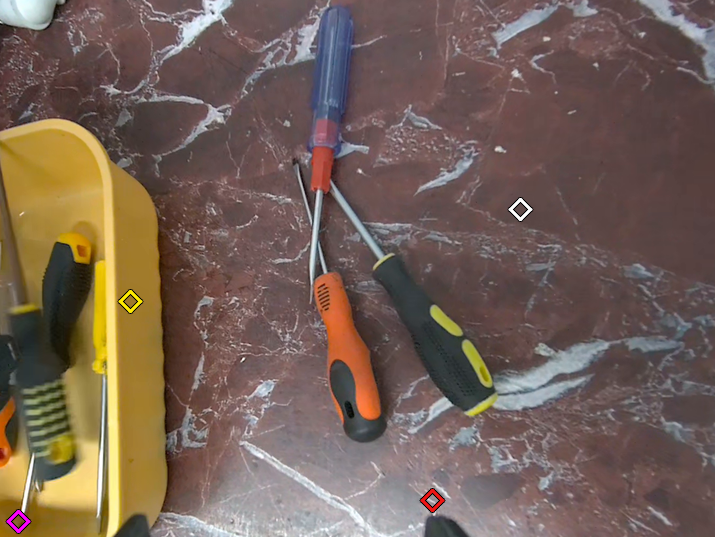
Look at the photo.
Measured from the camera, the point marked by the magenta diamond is twenty-five centimetres away.
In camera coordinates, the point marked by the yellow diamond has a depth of twenty-two centimetres.
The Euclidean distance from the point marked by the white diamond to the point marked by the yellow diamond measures twenty-one centimetres.
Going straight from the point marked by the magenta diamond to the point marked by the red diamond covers twenty-seven centimetres.
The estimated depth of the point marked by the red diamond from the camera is twenty-three centimetres.
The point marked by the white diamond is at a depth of twenty-five centimetres.
